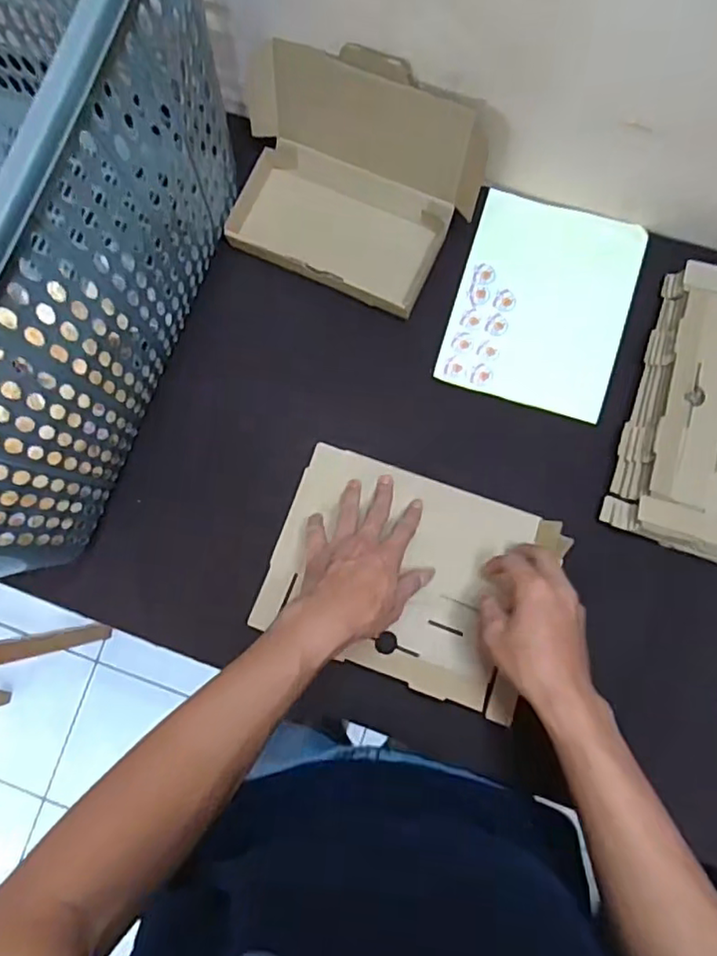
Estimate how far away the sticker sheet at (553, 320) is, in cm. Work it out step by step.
Edge pixels: (567, 207), (513, 402)
Actual span: about 20.2 cm
Span in pixels = sqrt((567 - 513)^2 + (402 - 207)^2) = 202 px
Focal length: about 610 px
Depth = focal length * actual span / span in pixels = 610 * 20.2 / 202 = 61.0 cm
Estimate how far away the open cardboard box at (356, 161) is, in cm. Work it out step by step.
Edge pixels: (246, 78), (484, 180)
Actual span: about 24.4 cm
Span in pixels = sqrt((484 - 246)^2 + (180 - 78)^2) = 259 px
Depth = focal length * actual span / span in pixels = 610 * 24.4 / 259 = 57.5 cm
